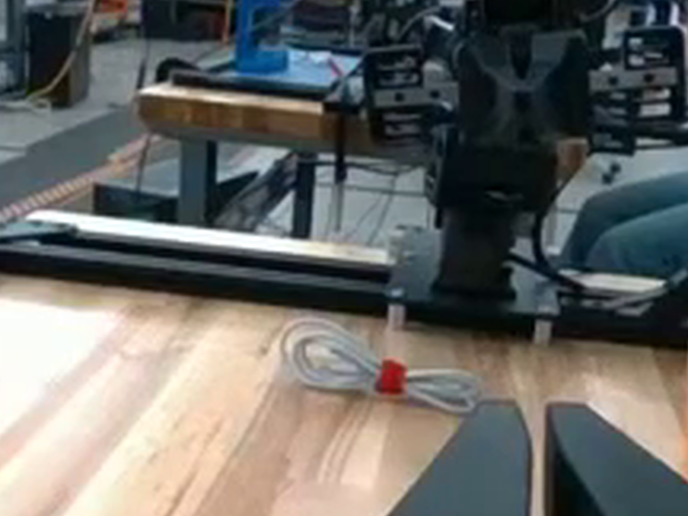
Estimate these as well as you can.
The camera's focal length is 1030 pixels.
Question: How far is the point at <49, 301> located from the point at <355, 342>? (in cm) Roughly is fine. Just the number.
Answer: 25

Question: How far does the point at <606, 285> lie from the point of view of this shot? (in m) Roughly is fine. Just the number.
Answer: 0.83

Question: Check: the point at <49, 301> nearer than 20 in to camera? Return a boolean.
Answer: false

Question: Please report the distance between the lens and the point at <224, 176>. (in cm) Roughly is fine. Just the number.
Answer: 230

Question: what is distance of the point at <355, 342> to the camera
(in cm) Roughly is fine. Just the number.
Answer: 69

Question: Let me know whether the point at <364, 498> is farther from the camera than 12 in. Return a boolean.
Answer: true

